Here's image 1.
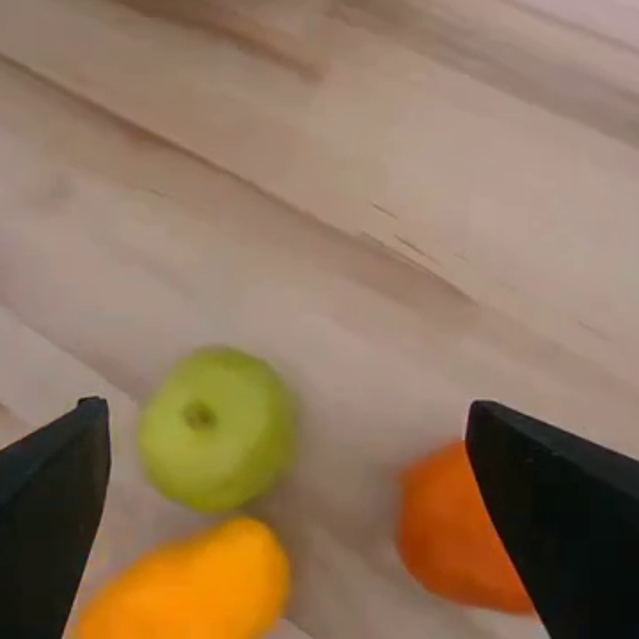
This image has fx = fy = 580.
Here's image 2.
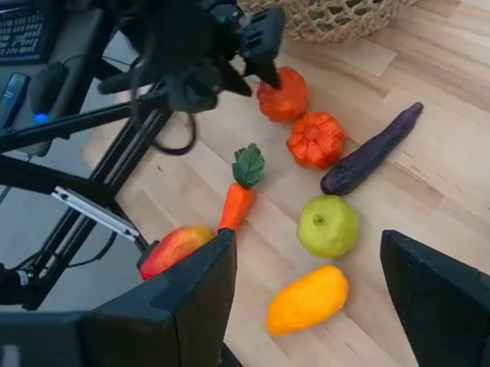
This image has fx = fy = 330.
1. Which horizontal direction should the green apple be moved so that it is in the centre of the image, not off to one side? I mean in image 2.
left
